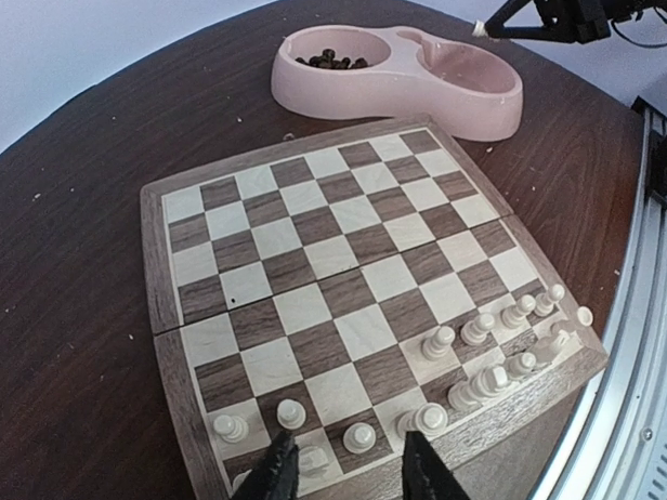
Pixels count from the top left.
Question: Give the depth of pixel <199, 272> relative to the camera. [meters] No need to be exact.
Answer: 0.24

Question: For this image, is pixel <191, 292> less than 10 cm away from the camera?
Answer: no

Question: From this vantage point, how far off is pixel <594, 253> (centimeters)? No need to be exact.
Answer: 29

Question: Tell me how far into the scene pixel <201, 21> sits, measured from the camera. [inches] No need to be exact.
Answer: 21

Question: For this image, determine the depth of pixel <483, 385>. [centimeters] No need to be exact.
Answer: 16

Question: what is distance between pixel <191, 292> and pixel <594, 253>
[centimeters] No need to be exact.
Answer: 35

